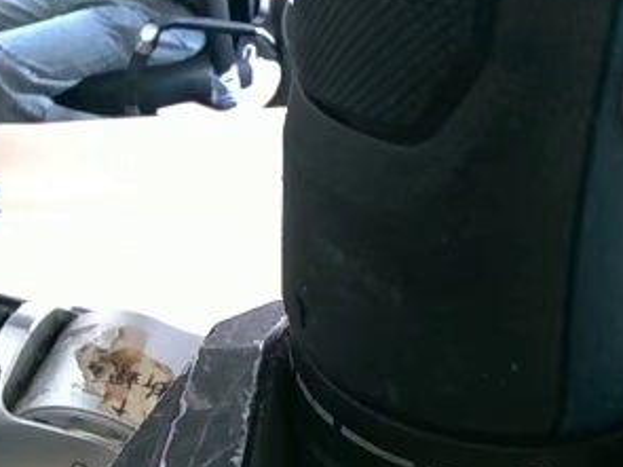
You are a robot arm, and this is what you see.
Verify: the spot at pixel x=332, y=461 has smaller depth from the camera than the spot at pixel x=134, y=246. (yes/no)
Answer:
Yes.
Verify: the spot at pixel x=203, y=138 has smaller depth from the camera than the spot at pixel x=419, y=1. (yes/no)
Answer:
No.
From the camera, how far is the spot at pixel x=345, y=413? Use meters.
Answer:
0.071 m.
